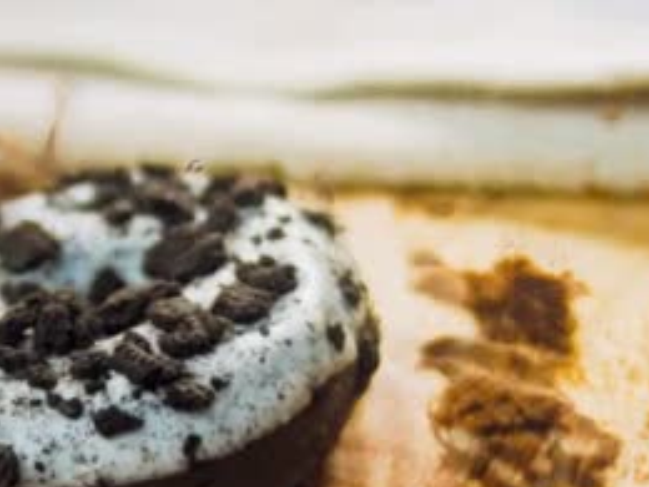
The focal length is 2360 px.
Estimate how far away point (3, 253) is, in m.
0.375
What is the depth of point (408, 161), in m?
0.417
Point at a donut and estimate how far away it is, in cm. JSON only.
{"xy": [111, 368], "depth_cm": 33.8}
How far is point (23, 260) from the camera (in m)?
0.371
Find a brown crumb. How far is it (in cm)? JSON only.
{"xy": [522, 438], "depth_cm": 34.5}
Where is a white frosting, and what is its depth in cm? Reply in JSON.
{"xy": [161, 438], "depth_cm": 33.3}
